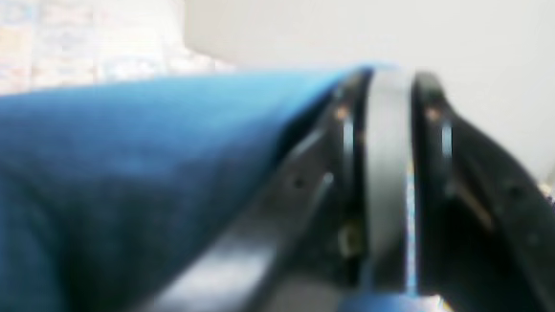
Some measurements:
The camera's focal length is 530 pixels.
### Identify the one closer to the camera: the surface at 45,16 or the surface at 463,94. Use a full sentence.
Looking at the surface at 45,16 and the surface at 463,94, the camera sits closer to the surface at 463,94.

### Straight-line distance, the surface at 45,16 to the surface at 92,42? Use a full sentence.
Measured point to point, the surface at 45,16 and the surface at 92,42 are 100 millimeters apart.

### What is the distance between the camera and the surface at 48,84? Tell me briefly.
The depth of the surface at 48,84 is 843 millimeters.

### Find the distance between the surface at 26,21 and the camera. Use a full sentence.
The camera is separated from the surface at 26,21 by 961 millimeters.

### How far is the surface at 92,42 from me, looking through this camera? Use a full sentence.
Relative to the camera, the surface at 92,42 sits at a depth of 948 millimeters.

